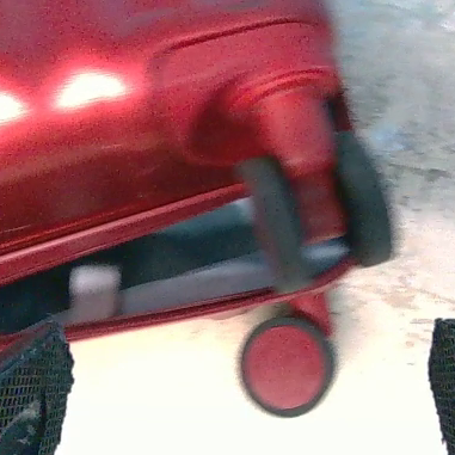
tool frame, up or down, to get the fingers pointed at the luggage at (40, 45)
Shift up.

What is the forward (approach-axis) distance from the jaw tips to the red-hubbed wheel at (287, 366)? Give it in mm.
119 millimeters more.

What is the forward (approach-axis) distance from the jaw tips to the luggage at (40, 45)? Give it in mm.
90 millimeters more.

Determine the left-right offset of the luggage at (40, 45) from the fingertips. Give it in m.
Roughly 0.071 meters to the left.

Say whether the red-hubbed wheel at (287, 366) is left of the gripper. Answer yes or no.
no

